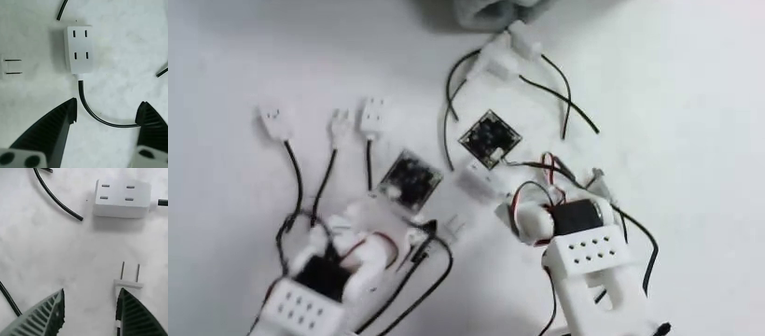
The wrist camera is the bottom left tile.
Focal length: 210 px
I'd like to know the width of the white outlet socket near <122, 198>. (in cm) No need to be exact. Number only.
3
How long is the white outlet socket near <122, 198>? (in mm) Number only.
47
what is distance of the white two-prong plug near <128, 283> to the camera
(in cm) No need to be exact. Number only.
17
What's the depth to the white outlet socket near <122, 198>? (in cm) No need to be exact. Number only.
18
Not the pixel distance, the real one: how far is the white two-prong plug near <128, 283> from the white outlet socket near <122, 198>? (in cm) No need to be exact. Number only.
7
